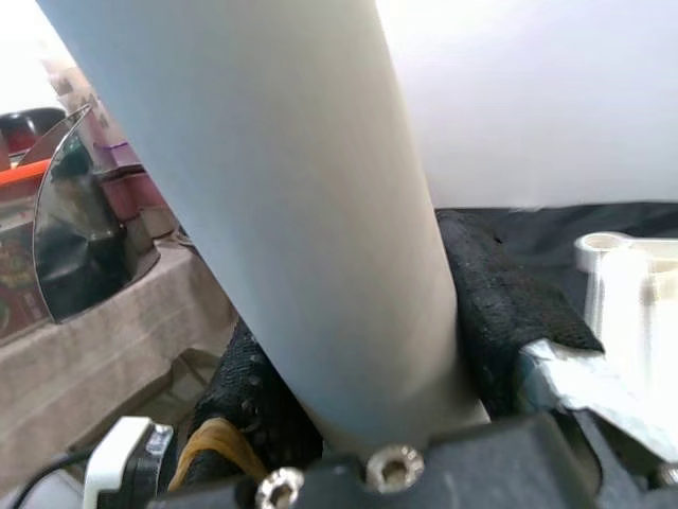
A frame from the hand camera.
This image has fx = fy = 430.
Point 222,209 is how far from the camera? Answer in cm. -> 6.9
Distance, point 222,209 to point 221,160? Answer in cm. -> 0.8
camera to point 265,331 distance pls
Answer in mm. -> 62
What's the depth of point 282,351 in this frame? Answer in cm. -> 6.1
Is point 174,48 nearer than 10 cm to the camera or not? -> Yes
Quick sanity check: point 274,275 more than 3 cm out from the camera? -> Yes
